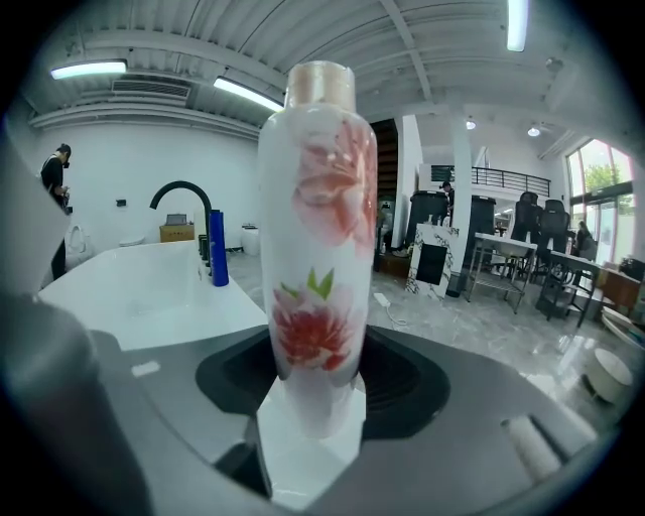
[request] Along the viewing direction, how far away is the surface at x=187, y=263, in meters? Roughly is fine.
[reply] Roughly 0.48m.
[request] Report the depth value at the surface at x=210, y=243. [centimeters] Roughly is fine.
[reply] 31cm from the camera.
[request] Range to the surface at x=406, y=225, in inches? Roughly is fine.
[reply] The camera is 103in from the surface at x=406, y=225.
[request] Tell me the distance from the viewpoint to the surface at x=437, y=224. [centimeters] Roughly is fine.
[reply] It's about 167cm away.
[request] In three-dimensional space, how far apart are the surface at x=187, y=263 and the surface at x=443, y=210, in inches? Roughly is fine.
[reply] Roughly 107in in a straight line.
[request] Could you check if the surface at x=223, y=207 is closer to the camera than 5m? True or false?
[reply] True
